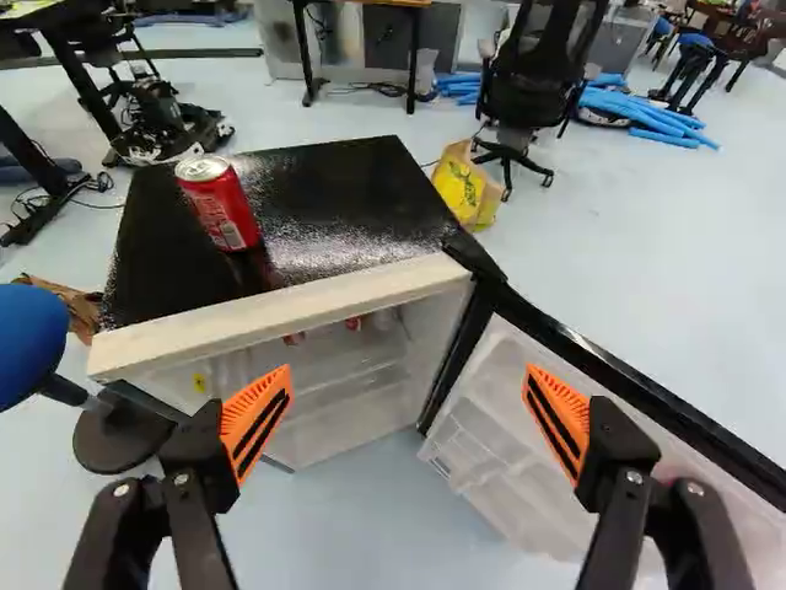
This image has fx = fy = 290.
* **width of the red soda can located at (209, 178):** 58 mm
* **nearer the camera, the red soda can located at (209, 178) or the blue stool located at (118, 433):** the red soda can
